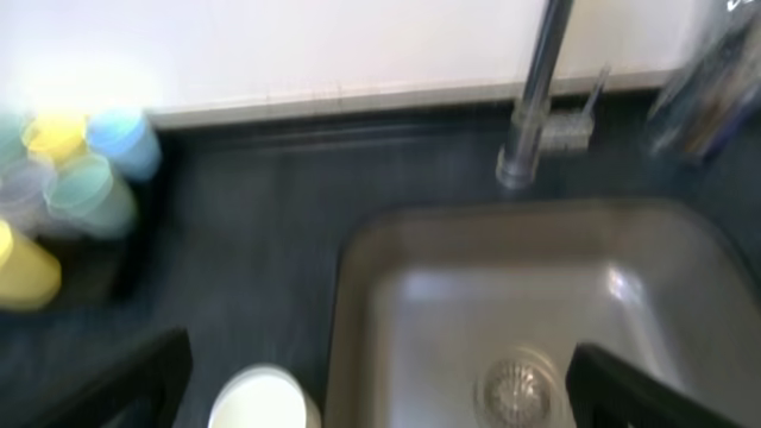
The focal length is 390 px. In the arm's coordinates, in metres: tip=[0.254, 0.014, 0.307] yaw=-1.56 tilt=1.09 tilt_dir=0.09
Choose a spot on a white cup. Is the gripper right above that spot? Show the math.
White cup: pixel (265, 401)
Where the gripper would land: below the image
Error right in the image ≈ -0.109 m
Error up in the image ≈ 0.017 m
Image right, in the arm's axes = (cos(yaw), sin(yaw)) = (cos(-1.56), sin(-1.56)) = (0.011, -1.000)
Image up, in the arm's axes = (-sin(yaw), cos(yaw)) = (1.000, 0.011)
Move = error right × image right + error up × image up = -0.109 × (0.011, -1.000) + 0.017 × (1.000, 0.011) = (0.016, 0.109) m
New position = tip + move = (0.254, 0.014) + (0.016, 0.109) = (0.270, 0.123) m
Length of the move = √(0.016² + 0.109²) = 0.110 m
Lined up (within 0.02 m)? 0.110 ≥ 0.02, so no
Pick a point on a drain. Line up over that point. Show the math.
Drain: pixel (515, 386)
Where the gripper would land: below the image
Error right in the image ≈ 0.085 m
Error up in the image ≈ 0.047 m
Image right, in the arm's axes = (cos(yaw), sin(yaw)) = (cos(-1.56), sin(-1.56)) = (0.011, -1.000)
Image up, in the arm's axes = (-sin(yaw), cos(yaw)) = (1.000, 0.011)
Move = error right × image right + error up × image up = 0.085 × (0.011, -1.000) + 0.047 × (1.000, 0.011) = (0.048, -0.084) m
New position = tip + move = (0.254, 0.014) + (0.048, -0.084) = (0.302, -0.070) m
Length of the move = √(0.048² + (-0.084)²) = 0.097 m
Lined up to begin with (within 0.02 m)? 0.097 ≥ 0.02, so no
